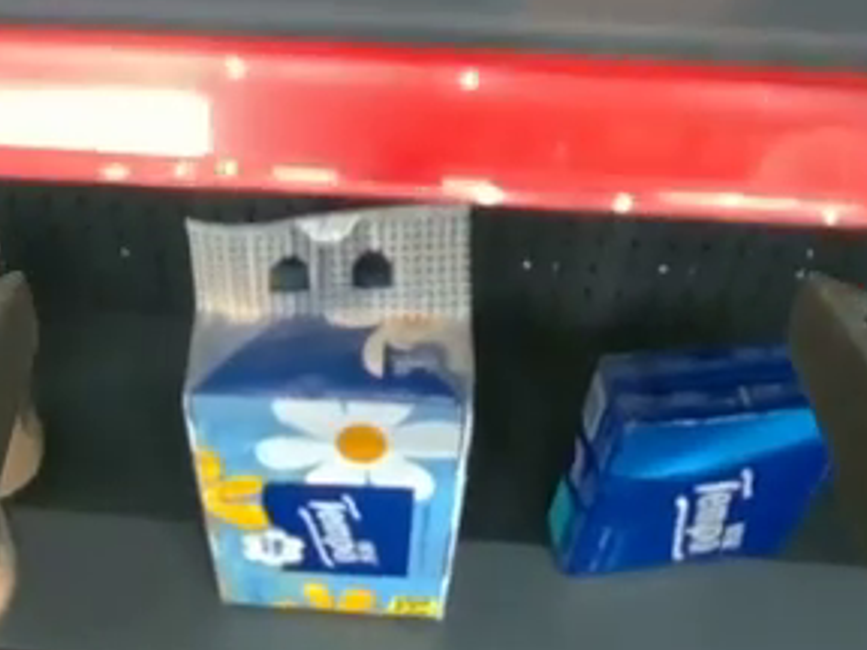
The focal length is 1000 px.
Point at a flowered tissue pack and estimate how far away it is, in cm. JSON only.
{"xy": [329, 359], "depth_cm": 46.3}
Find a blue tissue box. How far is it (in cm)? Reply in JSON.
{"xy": [699, 467], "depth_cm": 53.8}
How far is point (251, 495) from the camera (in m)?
0.505
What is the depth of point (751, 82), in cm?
25.9
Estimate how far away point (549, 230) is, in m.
0.688
